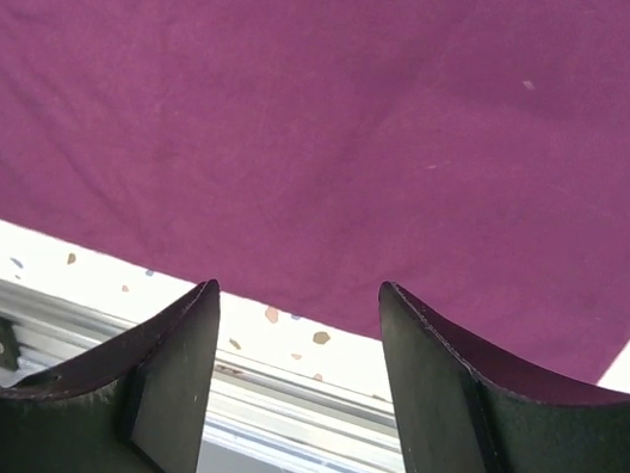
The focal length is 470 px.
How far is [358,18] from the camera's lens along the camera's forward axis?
0.727ft

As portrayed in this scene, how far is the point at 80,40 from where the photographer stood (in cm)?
26.8

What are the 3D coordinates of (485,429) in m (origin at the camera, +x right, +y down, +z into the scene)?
(0.024, 0.027, 0.065)

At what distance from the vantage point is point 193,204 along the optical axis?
307mm

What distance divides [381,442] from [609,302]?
208 millimetres

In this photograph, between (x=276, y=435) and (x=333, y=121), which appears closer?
(x=333, y=121)

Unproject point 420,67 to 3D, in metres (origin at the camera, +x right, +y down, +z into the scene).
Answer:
(0.051, -0.081, 0.225)

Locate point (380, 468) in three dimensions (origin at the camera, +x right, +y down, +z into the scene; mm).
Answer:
(55, 197, 399)

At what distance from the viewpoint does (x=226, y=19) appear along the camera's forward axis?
0.239 meters

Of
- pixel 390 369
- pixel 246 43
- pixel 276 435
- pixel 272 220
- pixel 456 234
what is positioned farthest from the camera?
pixel 276 435

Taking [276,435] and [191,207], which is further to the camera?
[276,435]

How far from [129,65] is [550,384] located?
0.272 m

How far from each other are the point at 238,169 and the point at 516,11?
0.543ft

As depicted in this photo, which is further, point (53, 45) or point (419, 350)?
point (53, 45)

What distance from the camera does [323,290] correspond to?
1.025ft

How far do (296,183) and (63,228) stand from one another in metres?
0.199

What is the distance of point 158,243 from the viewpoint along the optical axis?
0.333 metres

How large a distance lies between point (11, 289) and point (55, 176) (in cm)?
16.2

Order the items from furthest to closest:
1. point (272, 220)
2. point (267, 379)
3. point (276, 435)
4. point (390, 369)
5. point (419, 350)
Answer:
1. point (276, 435)
2. point (267, 379)
3. point (272, 220)
4. point (390, 369)
5. point (419, 350)

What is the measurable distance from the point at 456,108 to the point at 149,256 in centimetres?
23.4

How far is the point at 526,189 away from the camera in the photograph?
0.791 feet

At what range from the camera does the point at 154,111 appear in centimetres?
27.9

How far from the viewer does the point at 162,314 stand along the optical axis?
10.9 cm
